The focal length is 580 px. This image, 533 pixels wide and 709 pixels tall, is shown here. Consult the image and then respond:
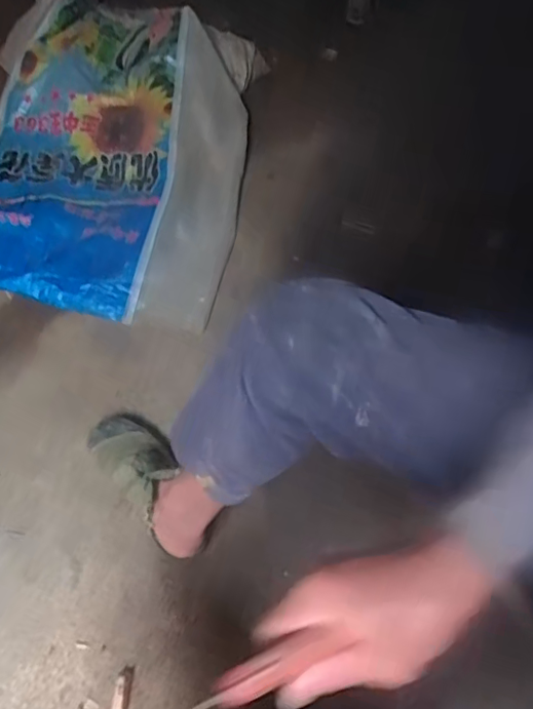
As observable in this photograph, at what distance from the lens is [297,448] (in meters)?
0.571

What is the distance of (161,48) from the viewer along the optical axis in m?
1.211

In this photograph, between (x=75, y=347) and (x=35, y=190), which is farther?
(x=35, y=190)

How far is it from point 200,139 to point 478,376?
34.04 inches

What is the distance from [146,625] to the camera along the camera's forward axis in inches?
31.86

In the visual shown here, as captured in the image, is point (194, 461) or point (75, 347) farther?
point (75, 347)

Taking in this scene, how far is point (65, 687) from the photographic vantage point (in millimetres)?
766

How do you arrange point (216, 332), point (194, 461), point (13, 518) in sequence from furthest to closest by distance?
1. point (216, 332)
2. point (13, 518)
3. point (194, 461)

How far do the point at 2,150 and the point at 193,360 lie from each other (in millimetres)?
649

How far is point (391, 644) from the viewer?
328 mm

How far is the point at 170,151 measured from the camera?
113.9 cm

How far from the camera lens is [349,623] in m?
0.329

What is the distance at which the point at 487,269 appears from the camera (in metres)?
0.916

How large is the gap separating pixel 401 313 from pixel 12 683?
0.717 m

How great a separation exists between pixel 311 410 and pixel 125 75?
3.349ft

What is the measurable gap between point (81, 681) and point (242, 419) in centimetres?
47.7

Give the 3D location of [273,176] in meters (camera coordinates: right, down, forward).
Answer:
(0.015, -0.370, 1.231)

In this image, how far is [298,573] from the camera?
0.833m

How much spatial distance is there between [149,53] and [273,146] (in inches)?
12.59

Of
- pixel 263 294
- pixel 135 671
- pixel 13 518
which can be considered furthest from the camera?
pixel 13 518

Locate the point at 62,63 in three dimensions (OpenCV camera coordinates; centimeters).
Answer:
(-43.7, -62.2, 126.6)

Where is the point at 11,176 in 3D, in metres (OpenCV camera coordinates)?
(-0.512, -0.356, 1.182)
